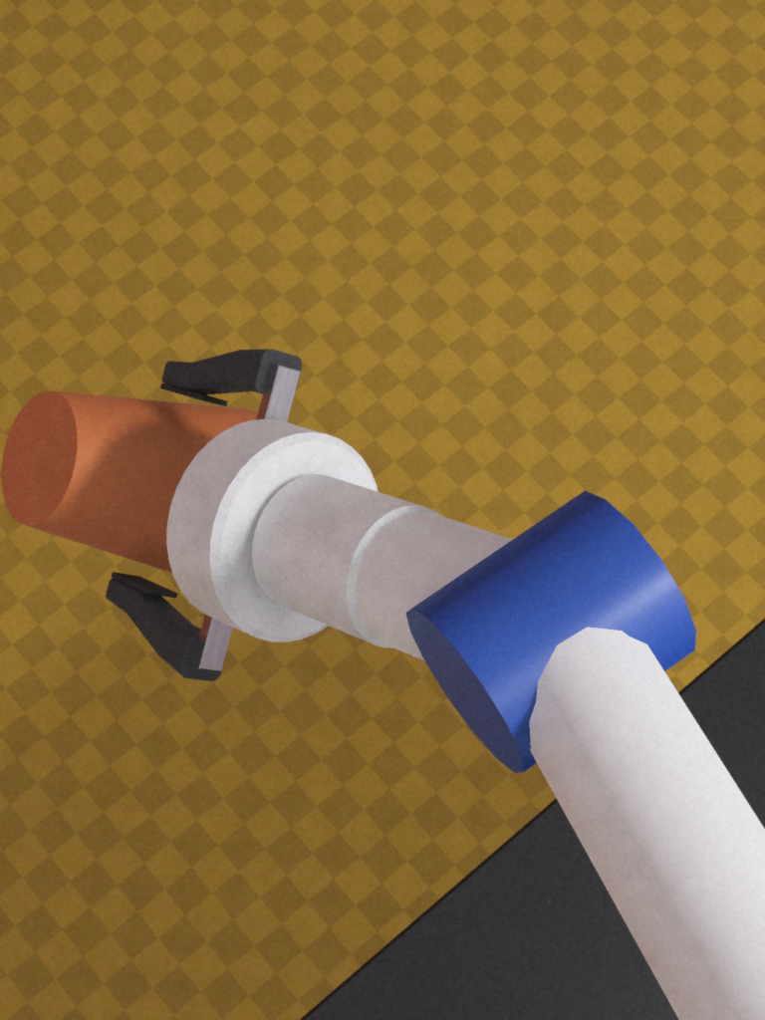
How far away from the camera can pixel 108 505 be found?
2.378 feet

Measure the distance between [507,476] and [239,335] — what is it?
1.163 ft

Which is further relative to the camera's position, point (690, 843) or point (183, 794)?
point (183, 794)

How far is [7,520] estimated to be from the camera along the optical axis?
2012 millimetres

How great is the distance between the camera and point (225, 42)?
7.328 ft

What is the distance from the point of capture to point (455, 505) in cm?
201.6

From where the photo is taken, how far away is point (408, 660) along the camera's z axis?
6.406 feet

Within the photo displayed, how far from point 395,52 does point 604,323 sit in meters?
0.445

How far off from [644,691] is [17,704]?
148.6 centimetres

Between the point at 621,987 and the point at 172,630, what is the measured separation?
1.166ft

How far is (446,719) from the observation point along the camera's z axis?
1.929 meters

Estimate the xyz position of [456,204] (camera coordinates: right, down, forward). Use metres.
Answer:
(0.089, -0.365, 2.151)

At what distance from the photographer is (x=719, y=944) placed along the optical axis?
48.4 cm

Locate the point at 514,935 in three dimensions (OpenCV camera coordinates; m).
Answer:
(0.069, 0.221, 0.936)

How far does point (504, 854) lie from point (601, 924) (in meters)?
0.062

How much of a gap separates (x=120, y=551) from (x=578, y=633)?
0.867 feet

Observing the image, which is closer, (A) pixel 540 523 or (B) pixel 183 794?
(A) pixel 540 523

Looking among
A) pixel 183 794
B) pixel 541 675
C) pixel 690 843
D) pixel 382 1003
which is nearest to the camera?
pixel 690 843

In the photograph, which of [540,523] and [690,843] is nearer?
[690,843]

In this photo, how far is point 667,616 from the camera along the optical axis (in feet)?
1.835

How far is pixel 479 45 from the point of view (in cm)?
223.0

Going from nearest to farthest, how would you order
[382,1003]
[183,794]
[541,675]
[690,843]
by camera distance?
[690,843] → [541,675] → [382,1003] → [183,794]

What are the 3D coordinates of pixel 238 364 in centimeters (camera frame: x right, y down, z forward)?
(-5.7, -5.8, 71.1)
